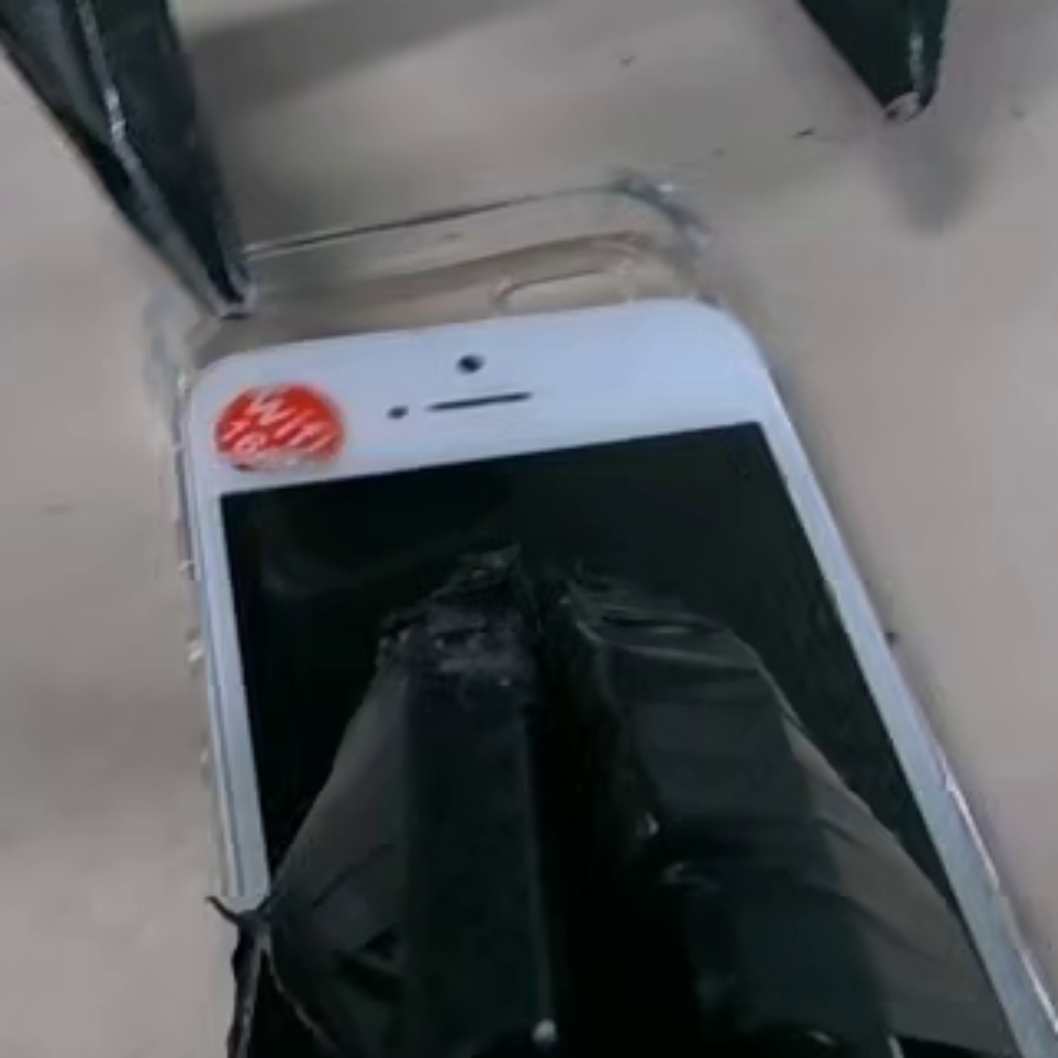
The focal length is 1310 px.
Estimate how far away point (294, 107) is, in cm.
16.0
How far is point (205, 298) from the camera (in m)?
0.124
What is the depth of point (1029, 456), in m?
0.135
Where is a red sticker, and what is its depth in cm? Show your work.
Position in the image: (275, 426)
Opposite edges: (214, 434), (338, 417)
Span in pixels = sqrt((338 - 214)**2 + (434 - 417)**2) = 125 px
True span ~ 1.2 cm
Distance = focal length * true span / span in pixels = 1310 * 1.2 / 125 = 12.6 cm
